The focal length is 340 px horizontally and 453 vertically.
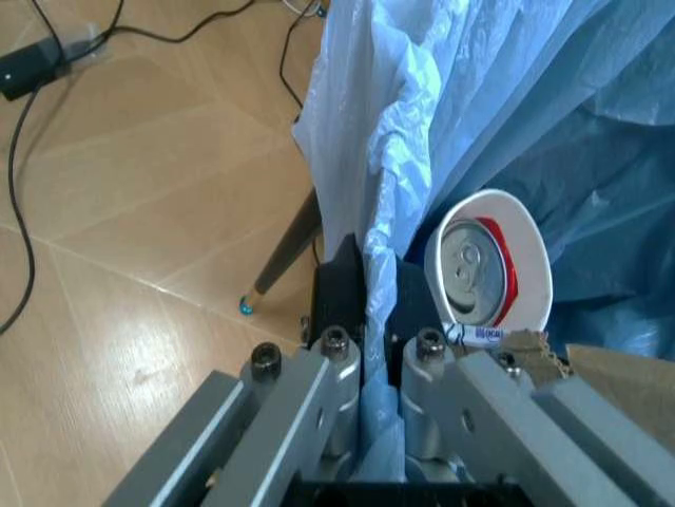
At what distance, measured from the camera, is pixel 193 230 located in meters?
0.741

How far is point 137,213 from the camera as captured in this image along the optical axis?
2.308ft

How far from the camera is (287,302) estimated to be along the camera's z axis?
2.586 ft

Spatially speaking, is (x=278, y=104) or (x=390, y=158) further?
(x=278, y=104)

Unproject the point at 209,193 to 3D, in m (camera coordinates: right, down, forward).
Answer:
(-0.289, -0.109, 0.777)

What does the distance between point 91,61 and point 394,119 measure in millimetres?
890

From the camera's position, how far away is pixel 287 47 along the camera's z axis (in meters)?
0.975

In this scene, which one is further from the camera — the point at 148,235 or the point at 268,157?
the point at 268,157

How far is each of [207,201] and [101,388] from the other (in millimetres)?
342

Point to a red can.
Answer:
(490, 270)

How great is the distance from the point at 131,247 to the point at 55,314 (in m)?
0.151

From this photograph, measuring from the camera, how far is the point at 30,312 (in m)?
0.593

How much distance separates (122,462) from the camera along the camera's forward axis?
593 mm

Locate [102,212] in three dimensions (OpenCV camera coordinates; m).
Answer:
(-0.468, -0.067, 0.677)

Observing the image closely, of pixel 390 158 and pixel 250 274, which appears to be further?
pixel 250 274

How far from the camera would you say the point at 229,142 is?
2.715 feet

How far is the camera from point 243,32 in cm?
92.5

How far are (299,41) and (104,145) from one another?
561 mm
